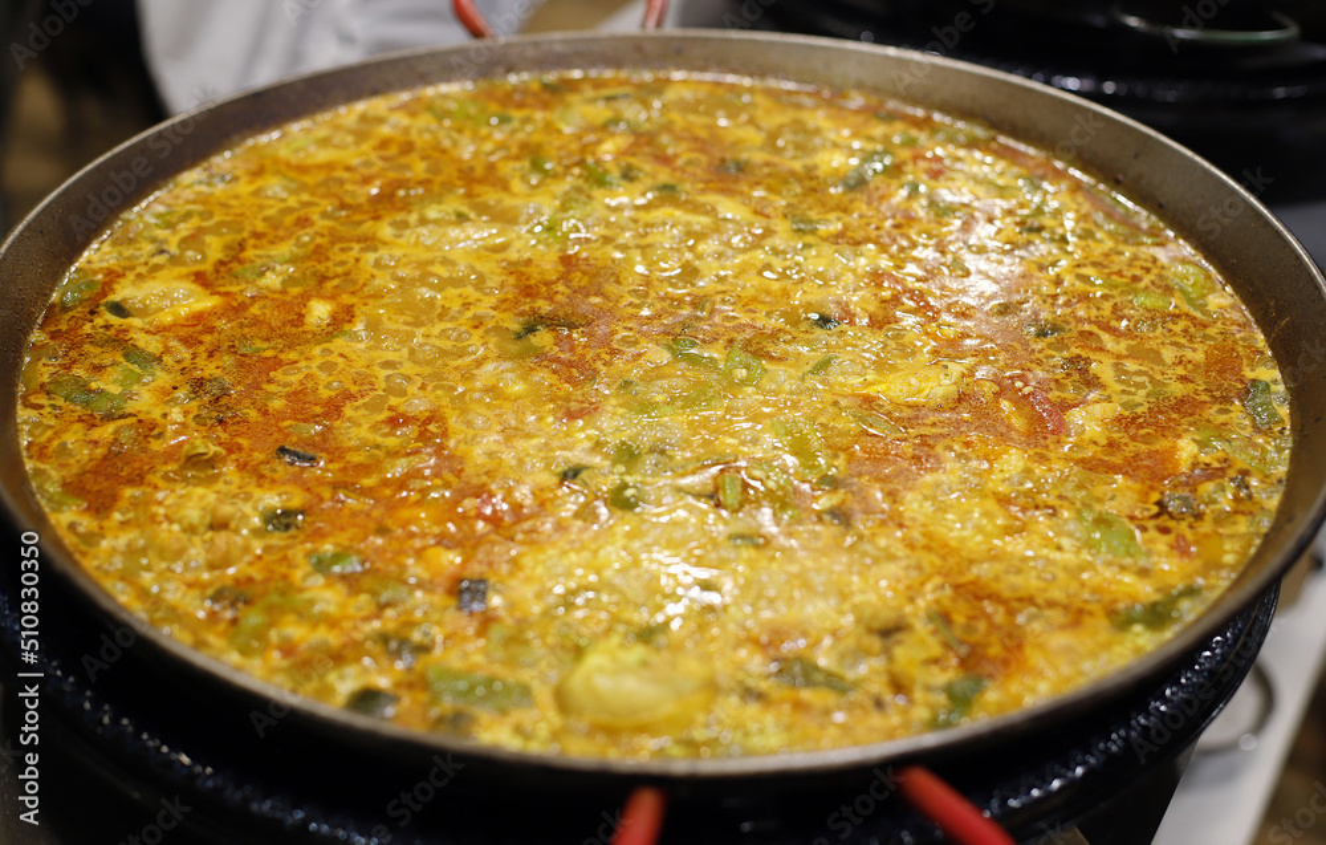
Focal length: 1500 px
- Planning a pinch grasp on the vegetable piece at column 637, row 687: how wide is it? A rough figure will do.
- 32 mm.
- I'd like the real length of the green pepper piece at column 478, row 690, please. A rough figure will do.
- 41 mm.
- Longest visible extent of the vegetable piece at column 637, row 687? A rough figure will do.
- 61 mm.
